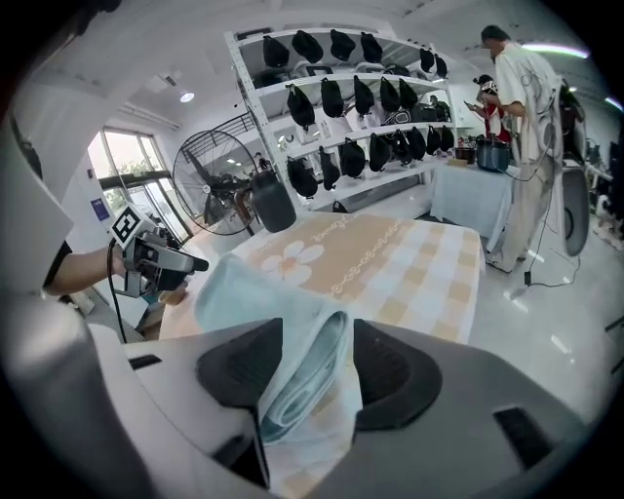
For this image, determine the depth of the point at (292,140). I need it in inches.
around 32 inches
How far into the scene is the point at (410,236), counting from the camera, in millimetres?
around 280 millimetres
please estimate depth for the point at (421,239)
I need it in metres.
around 0.26 metres
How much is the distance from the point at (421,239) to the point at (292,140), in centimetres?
around 93 centimetres
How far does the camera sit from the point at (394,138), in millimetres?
around 897 millimetres
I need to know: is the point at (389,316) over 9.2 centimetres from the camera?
yes
